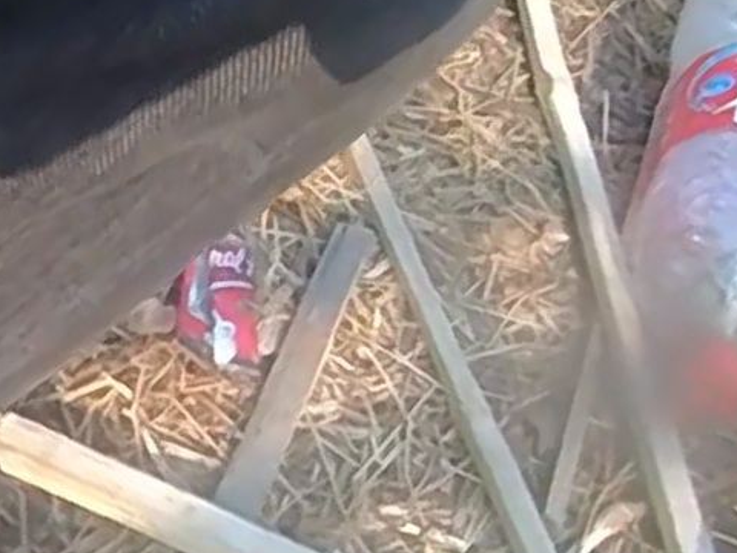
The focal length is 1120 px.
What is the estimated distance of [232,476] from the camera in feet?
1.424

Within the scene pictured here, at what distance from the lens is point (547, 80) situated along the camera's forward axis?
60.2 centimetres

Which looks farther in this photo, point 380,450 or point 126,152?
point 380,450

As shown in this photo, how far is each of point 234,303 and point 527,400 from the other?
13.4 cm

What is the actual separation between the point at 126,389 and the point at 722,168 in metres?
0.271

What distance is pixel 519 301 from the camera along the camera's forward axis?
519 millimetres

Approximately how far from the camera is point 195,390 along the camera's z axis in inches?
17.93

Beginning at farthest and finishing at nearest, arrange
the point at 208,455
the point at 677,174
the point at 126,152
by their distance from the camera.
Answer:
the point at 677,174, the point at 208,455, the point at 126,152

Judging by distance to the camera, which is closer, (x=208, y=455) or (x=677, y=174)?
(x=208, y=455)

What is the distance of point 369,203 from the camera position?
52.9 centimetres

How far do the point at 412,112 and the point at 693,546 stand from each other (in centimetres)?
25.7

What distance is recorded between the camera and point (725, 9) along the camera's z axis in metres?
0.604

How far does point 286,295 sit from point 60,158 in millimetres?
319

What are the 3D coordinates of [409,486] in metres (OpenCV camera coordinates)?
(0.016, 0.083, 0.449)

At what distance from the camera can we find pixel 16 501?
1.407ft

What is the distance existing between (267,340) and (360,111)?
30.3 cm

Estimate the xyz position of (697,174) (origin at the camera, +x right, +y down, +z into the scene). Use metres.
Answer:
(0.148, -0.046, 0.496)

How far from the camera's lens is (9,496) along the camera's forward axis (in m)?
0.429

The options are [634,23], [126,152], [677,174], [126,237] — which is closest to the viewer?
[126,152]

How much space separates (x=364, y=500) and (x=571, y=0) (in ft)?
1.218

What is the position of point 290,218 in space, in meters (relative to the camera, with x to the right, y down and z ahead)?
(-0.036, -0.027, 0.521)

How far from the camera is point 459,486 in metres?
0.458
